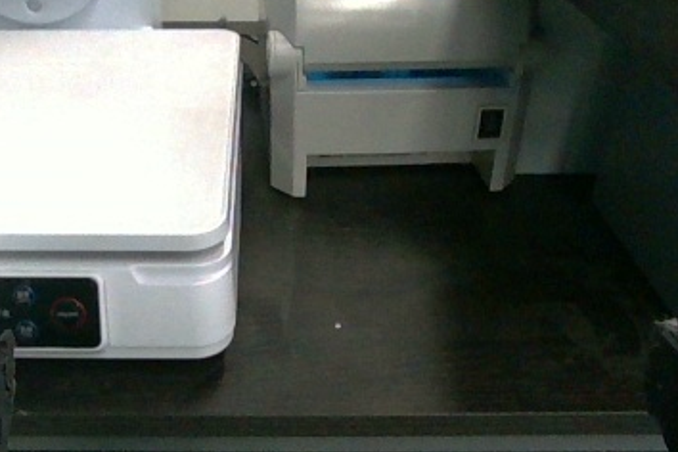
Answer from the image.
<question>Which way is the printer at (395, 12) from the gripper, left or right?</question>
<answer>right</answer>
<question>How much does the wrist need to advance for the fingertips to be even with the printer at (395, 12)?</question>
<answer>around 39.9 cm</answer>
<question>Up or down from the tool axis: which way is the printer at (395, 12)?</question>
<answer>down</answer>
